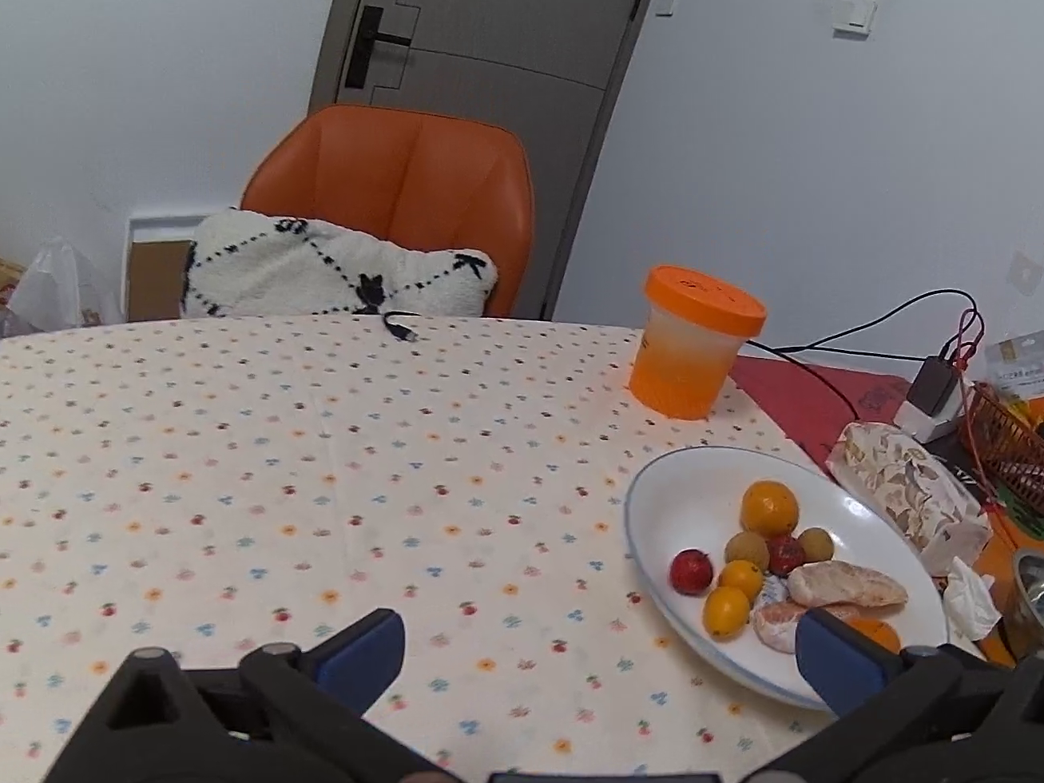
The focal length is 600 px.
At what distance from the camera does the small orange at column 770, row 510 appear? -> around 35.7cm
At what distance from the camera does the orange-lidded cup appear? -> around 43.9cm
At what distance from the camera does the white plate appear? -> around 36.2cm
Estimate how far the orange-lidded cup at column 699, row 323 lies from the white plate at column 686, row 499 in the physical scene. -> around 15.3cm
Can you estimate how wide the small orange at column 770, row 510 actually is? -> around 3.7cm
